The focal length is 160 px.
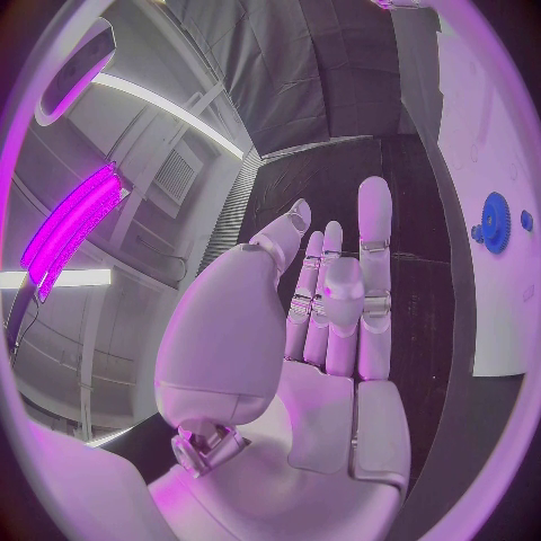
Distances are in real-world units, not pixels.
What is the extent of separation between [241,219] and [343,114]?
1012 millimetres

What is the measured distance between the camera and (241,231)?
110.2 cm

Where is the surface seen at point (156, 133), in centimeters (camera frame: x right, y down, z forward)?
(-127.0, -119.7, 110.9)

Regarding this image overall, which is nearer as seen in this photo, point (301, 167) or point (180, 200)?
point (301, 167)

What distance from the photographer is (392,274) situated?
1.939 feet

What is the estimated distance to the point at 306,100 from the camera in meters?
0.814

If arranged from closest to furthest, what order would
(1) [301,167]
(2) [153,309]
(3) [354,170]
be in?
(3) [354,170]
(1) [301,167]
(2) [153,309]

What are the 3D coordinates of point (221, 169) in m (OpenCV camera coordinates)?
(-0.661, -1.041, 1.731)

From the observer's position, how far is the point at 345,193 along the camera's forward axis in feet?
2.592

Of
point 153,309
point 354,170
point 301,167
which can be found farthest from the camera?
point 153,309

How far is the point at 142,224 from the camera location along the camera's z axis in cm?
122.8

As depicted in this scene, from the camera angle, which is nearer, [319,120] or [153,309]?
[319,120]

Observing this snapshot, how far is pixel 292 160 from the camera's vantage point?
1106mm

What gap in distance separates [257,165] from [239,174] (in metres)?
0.227

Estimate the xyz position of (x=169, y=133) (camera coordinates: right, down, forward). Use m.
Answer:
(-1.161, -1.237, 1.215)

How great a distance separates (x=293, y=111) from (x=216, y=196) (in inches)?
40.87

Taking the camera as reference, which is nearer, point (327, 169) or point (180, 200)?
point (327, 169)

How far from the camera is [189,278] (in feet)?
4.219

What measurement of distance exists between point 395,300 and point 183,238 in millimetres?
1934

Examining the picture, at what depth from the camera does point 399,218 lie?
618 millimetres

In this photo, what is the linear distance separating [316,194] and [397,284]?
615 millimetres

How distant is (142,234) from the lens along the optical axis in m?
1.244

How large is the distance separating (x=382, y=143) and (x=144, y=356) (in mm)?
2609
